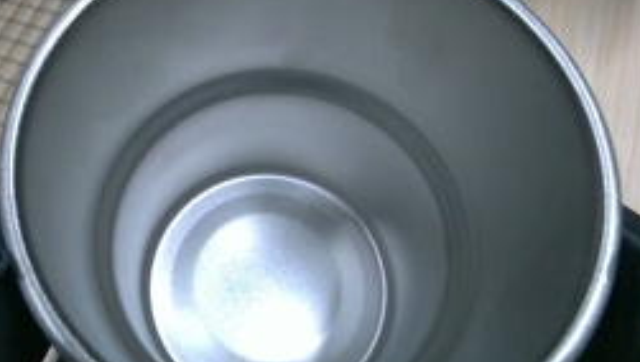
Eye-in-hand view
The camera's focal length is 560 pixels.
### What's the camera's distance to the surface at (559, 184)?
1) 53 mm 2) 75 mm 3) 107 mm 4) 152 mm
2)

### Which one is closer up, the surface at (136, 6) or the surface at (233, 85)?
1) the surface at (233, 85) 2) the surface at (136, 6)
2)

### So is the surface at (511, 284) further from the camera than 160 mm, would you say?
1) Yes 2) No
2)

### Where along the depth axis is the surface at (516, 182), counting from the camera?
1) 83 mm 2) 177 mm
1)

